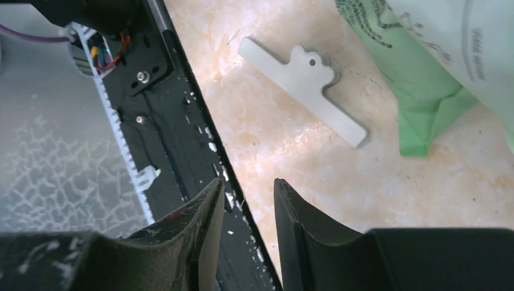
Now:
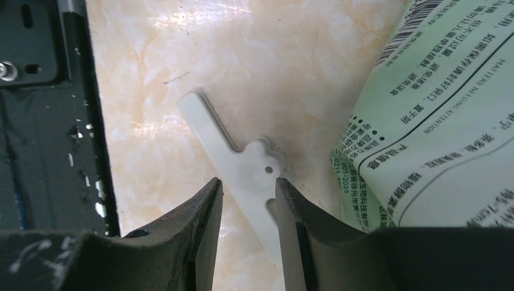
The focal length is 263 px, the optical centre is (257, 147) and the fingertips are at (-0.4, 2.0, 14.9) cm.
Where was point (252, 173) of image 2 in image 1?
[302, 72]
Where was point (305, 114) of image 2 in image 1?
[332, 15]
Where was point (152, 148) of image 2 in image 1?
[232, 91]
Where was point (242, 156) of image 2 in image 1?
[290, 63]
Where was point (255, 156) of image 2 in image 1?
[299, 56]
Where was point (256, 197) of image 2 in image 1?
[312, 91]
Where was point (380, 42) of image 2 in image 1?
out of view
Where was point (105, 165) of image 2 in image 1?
[207, 116]
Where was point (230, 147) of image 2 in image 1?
[281, 63]
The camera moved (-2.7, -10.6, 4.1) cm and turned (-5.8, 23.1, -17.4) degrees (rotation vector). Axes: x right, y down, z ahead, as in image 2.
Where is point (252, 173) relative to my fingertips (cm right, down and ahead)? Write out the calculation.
Match in image 1: (302, 72)
Lens distortion: small
With the camera's turn undone = (302, 72) rotated by (5.8, -23.1, 17.4) degrees = (221, 44)
Shift in y = 44 - 173 = -129 px
Pixels from centre = 44 - 147 = -103 px
Depth = (focal length * move down - pixels from centre * move ahead) / shift = (263 * (-10.6) - (-103) * 4.1) / (-129) = (-2787.8 - (-422.3)) / (-129) = -2365.5 / (-129) = 18.3 cm
Right of the camera = (x - centre x) * depth / focal length = (252 - 257) * 18.3 / 263 = -0.3 cm
Down from the camera = (y - centre y) * depth / focal length = (173 - 147) * 18.3 / 263 = 1.8 cm
From the fingertips = (right, down, depth) - fingertips = (-0.3, 1.8, 18.3) - (-0.4, 2.0, 14.9) = (0.1, -0.2, 3.4) cm
Between the fingers? no
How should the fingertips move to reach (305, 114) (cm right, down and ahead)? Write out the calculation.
Match in image 1: (332, 15)
Lens distortion: small
With the camera's turn undone = (332, 15) rotated by (5.8, -23.1, 17.4) degrees = (266, 2)
Shift in y = 2 - 114 = -112 px
Pixels from centre = 2 - 147 = -145 px
Depth = (focal length * move down - pixels from centre * move ahead) / shift = (263 * (-10.6) - (-145) * 4.1) / (-112) = (-2787.8 - (-594.5)) / (-112) = -2193.3 / (-112) = 19.6 cm
Right of the camera = (x - centre x) * depth / focal length = (305 - 257) * 19.6 / 263 = 3.6 cm
Down from the camera = (y - centre y) * depth / focal length = (114 - 147) * 19.6 / 263 = -2.5 cm
From the fingertips = (right, down, depth) - fingertips = (3.6, -2.5, 19.6) - (-0.4, 2.0, 14.9) = (4.0, -4.5, 4.7) cm
Between the fingers? no
